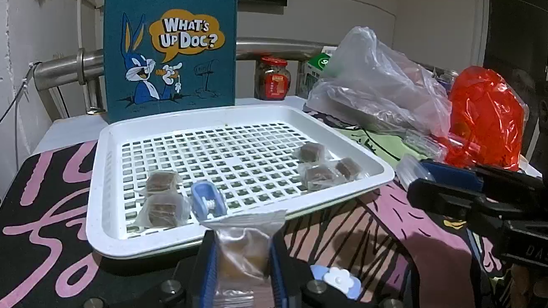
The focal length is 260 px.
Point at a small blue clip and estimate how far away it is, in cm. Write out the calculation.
Position in the image: (206, 197)
Edge pixels: (191, 202), (222, 195)
Size in pixels = √((222 − 191)² + (202 − 195)²) = 32 px
True size ≈ 2.7 cm
Distance = focal length × true size / size in pixels = 260 × 2.7 / 32 = 21.9 cm
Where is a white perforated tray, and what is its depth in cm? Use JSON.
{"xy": [241, 147], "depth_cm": 34.7}
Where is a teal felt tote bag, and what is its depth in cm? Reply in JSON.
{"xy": [168, 25], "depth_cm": 41.3}
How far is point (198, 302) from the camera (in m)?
0.07
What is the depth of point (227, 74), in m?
0.49
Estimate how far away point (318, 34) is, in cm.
181.5
